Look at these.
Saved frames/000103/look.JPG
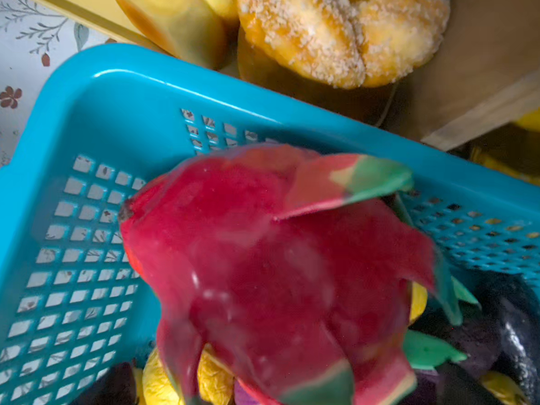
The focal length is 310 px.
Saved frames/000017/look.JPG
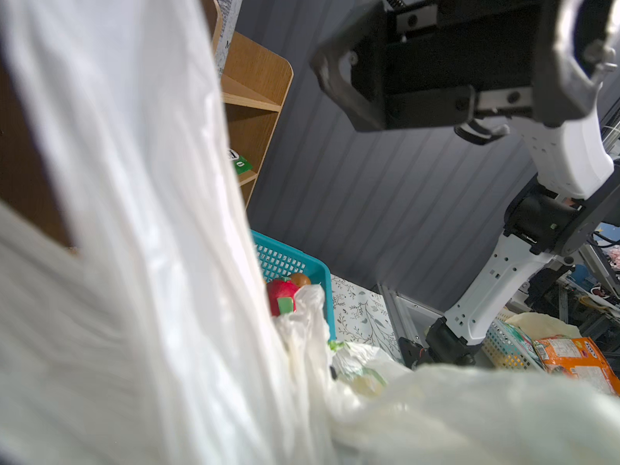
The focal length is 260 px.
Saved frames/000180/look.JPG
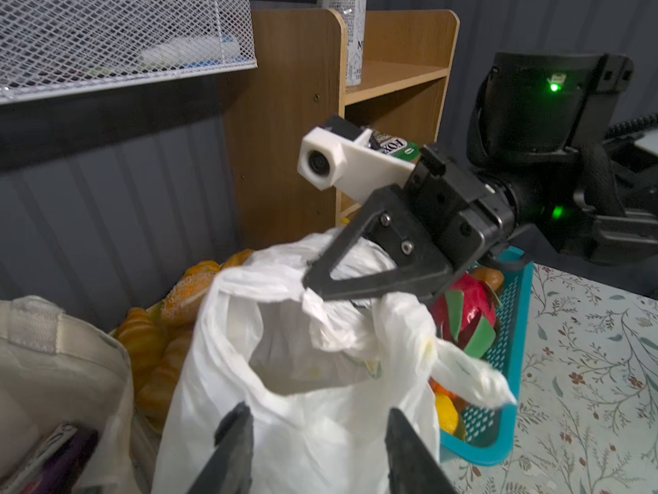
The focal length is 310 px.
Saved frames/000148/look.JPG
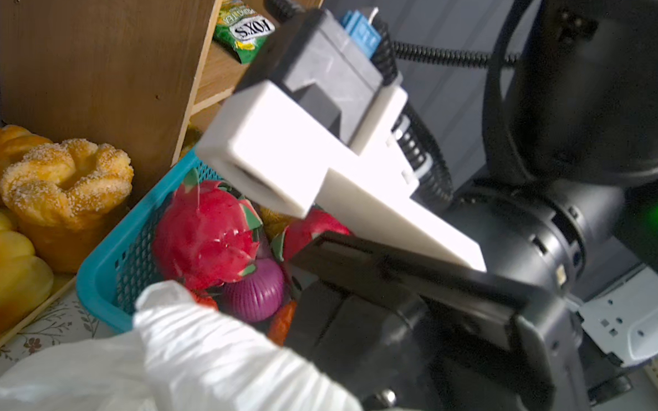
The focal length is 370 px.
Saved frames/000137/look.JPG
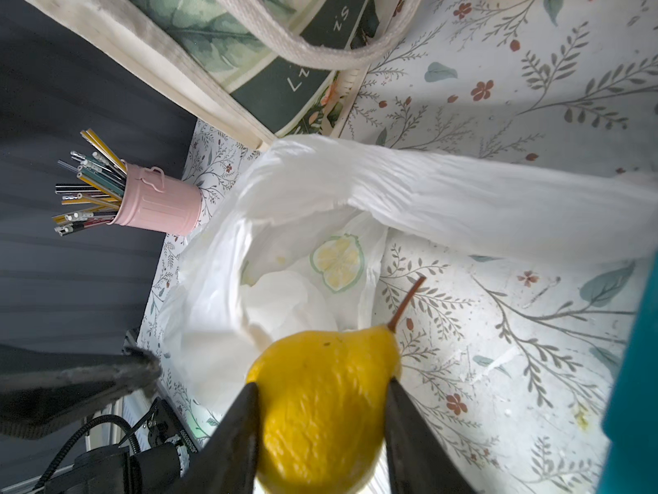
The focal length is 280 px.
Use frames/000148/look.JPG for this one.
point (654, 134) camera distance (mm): 131
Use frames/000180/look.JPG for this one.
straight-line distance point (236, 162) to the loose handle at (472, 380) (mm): 530
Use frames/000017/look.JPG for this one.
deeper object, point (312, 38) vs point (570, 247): point (312, 38)
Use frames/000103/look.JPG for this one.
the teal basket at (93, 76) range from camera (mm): 137
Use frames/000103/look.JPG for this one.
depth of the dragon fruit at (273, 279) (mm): 88
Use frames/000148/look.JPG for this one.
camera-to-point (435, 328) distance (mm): 123
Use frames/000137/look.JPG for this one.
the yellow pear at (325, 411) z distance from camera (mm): 80
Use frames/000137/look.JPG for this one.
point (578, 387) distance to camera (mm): 176
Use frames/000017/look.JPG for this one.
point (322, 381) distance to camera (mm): 83
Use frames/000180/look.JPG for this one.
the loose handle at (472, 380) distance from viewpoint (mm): 122
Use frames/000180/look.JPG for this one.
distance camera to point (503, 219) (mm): 160
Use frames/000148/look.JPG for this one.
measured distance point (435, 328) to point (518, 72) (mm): 95
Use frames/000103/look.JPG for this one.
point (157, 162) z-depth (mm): 192
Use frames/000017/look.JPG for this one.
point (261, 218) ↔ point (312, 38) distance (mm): 437
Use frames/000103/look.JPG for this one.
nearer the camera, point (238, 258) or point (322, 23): point (238, 258)
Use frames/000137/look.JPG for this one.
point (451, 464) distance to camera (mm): 62
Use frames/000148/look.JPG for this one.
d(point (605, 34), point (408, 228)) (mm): 75
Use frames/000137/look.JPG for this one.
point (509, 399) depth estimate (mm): 195
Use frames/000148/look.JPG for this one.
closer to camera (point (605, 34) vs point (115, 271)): point (605, 34)
